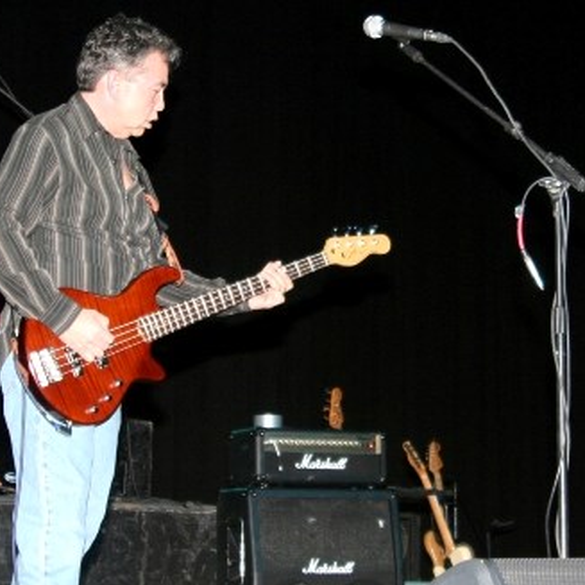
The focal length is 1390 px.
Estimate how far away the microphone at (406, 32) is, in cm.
364.5
